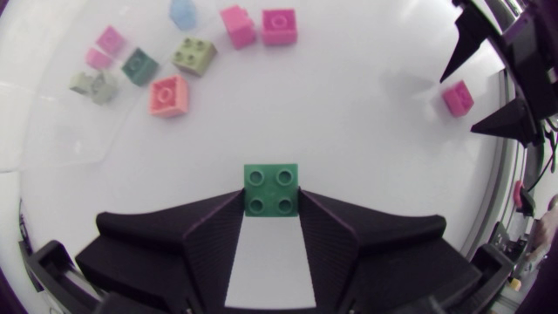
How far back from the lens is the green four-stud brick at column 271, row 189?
11 centimeters
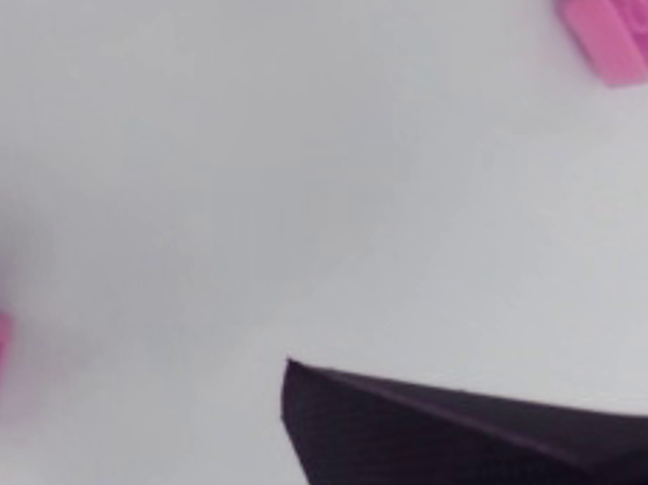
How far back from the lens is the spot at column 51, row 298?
13 centimeters
